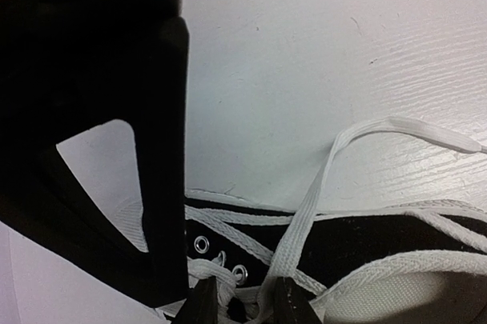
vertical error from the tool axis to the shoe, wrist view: 1.8 cm down
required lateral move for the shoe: right
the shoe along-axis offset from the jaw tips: 0.5 cm
